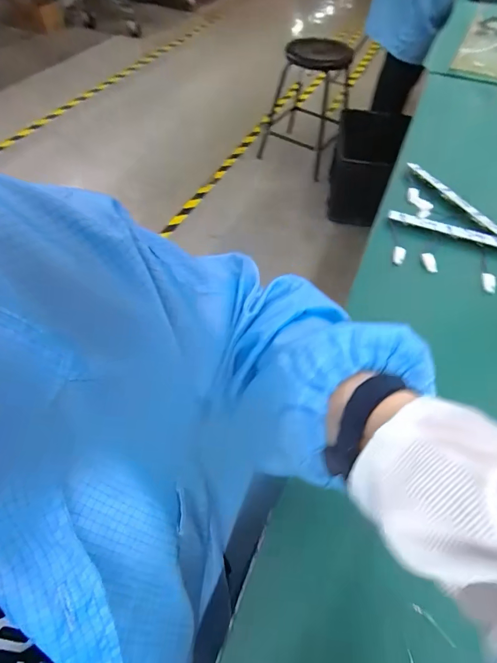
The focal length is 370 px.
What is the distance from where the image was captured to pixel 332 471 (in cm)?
21.9

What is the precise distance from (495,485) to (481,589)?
0.191 feet

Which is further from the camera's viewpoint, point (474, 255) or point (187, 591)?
point (474, 255)

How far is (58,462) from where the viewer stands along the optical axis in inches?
7.85

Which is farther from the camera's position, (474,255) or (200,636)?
(474,255)

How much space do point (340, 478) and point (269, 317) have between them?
0.132 metres

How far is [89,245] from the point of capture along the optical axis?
0.214 m

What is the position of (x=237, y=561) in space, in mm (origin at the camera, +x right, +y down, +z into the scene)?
(-13, 260, 414)

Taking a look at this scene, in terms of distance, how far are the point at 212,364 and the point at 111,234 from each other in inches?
4.82

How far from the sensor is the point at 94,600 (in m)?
0.201

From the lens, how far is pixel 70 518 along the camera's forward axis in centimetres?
20.3

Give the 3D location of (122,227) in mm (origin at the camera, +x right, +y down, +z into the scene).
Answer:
(-76, -63, 222)

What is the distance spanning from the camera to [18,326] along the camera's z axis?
0.581 ft

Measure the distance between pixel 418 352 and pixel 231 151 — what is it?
2363 mm

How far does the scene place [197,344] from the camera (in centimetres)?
27.3

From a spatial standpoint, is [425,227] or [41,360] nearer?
[41,360]

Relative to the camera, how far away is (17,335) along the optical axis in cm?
17.7

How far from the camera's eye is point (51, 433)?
0.639 feet

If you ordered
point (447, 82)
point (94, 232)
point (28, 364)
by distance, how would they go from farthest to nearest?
point (447, 82) → point (94, 232) → point (28, 364)

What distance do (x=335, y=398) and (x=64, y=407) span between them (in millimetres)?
151

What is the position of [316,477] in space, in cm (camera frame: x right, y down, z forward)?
(4.3, 9.1, 23.0)

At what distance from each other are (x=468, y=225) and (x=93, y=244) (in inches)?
20.55

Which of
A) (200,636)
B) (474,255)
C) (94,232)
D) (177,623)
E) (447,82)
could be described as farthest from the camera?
(447,82)
